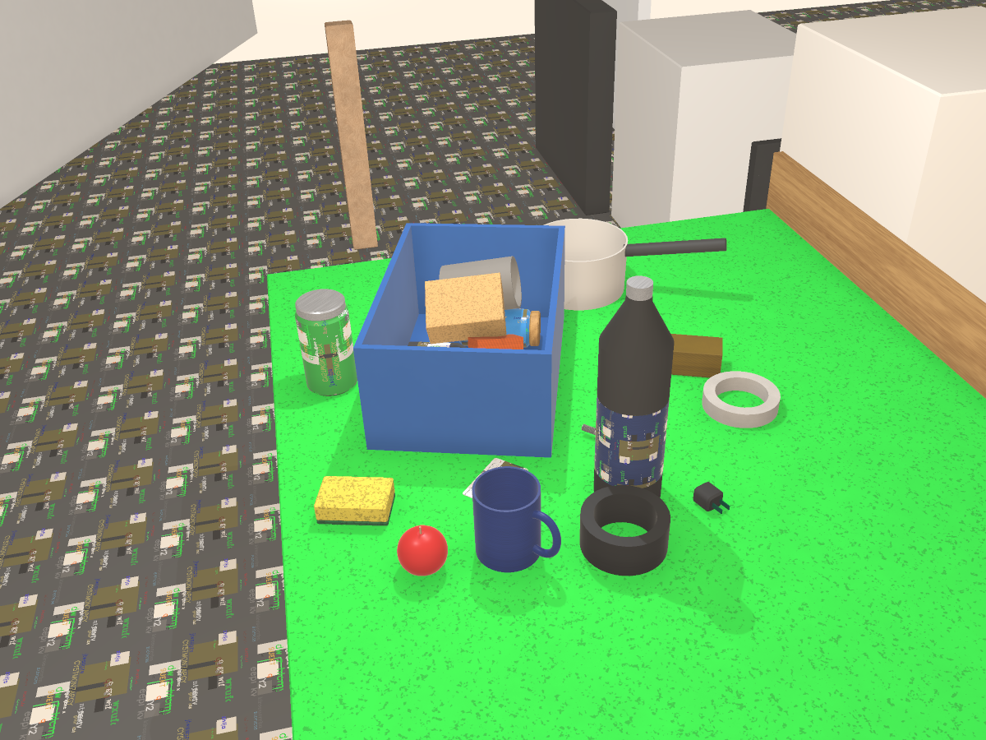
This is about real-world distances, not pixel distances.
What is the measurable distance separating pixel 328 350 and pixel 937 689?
2.922 ft

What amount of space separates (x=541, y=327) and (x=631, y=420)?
484 mm

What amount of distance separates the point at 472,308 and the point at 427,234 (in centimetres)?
25.2

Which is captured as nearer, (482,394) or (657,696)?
(657,696)

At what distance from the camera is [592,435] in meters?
1.342

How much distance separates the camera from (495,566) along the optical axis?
1.128 meters

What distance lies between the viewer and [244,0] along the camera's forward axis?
5656 millimetres

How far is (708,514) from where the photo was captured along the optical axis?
1.201 meters

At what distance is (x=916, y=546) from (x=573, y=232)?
32.80 inches

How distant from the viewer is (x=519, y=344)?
135.6cm

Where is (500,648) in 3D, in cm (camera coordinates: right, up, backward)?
(0.9, -30.5, -103.6)

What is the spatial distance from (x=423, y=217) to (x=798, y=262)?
201.1 cm

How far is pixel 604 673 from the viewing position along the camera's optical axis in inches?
39.50

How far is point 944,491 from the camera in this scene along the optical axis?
4.008ft

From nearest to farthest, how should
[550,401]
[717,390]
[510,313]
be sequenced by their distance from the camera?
1. [550,401]
2. [717,390]
3. [510,313]

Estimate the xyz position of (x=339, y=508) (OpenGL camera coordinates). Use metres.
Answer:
(-0.193, -0.174, -1.190)

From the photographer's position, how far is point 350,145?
123.13 inches

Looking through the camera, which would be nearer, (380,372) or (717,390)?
(380,372)

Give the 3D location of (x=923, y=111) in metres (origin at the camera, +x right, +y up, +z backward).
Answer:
(0.823, 0.493, -1.802)

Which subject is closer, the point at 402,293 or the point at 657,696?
the point at 657,696

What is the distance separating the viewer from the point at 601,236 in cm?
171.6

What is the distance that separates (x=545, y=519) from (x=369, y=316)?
40.3cm

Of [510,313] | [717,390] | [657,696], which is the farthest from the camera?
[510,313]
